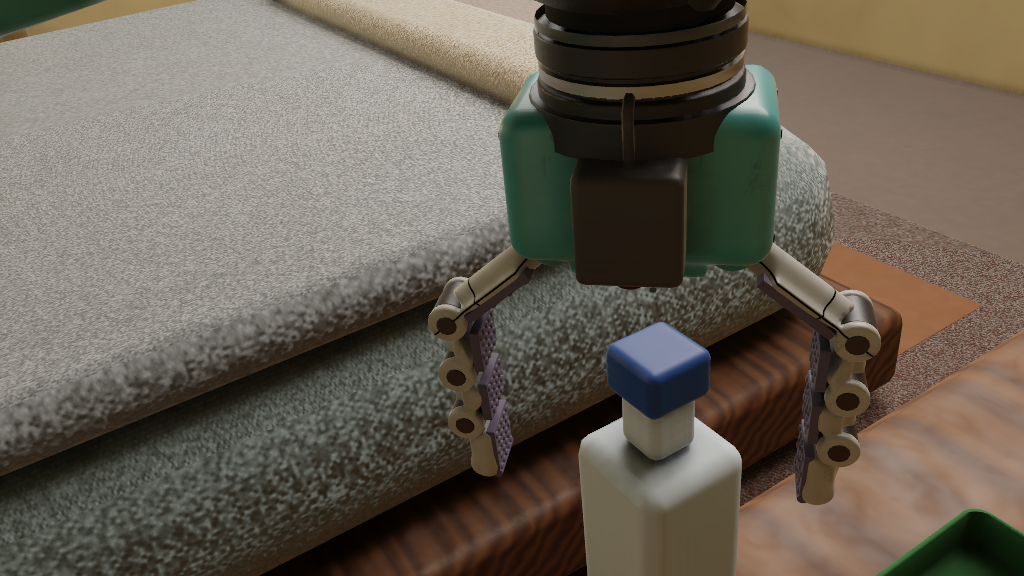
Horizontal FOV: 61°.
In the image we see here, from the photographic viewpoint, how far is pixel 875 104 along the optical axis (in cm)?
330.4

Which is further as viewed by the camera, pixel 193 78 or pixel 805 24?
pixel 805 24

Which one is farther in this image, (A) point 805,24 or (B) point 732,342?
(A) point 805,24

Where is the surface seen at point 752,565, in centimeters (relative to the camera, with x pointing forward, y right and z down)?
(49.8, 13.8, 15.9)

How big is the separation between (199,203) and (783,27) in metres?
3.452

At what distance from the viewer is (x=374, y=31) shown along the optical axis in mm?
1948

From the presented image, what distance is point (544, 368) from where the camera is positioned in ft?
4.216

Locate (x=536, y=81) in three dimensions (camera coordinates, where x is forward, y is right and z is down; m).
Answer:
(0.282, 0.008, -0.067)

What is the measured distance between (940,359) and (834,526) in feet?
5.272

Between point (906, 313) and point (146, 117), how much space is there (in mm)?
1756

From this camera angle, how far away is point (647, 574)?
399 mm

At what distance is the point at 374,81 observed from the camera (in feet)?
5.760

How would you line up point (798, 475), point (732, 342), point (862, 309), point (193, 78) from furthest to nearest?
point (193, 78) > point (732, 342) > point (798, 475) > point (862, 309)

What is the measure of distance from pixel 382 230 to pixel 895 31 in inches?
123.98

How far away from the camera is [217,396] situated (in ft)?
3.565

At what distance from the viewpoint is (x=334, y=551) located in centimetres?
132.0

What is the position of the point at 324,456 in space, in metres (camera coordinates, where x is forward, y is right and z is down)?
(1.136, -0.245, 0.220)

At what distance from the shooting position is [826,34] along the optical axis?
3.892m

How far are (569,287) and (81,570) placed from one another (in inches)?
28.72

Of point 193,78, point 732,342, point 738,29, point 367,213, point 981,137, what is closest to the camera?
point 738,29

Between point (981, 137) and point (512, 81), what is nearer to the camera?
point (512, 81)

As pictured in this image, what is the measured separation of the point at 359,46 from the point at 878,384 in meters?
1.345

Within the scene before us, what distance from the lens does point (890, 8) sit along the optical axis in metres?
3.577
